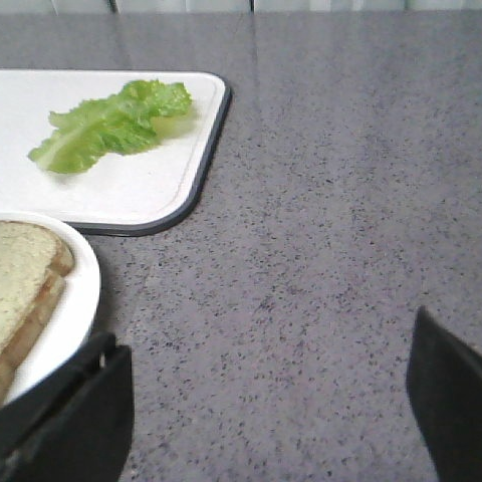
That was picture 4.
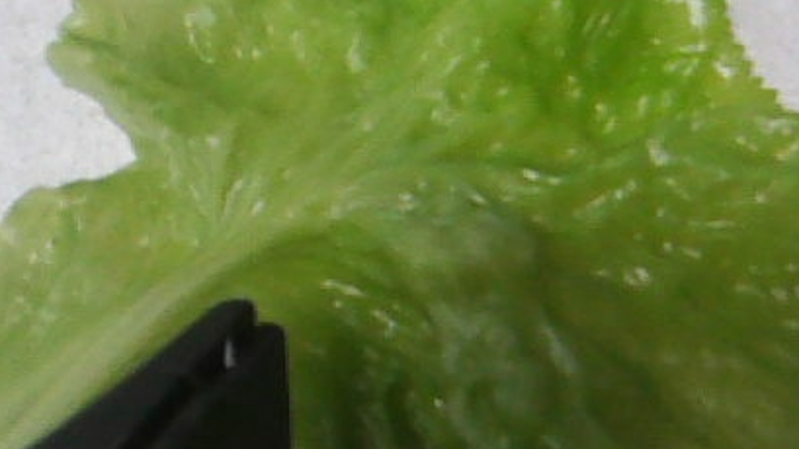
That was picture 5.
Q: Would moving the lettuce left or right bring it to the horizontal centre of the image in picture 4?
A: Right
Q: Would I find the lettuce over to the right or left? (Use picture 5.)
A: Right
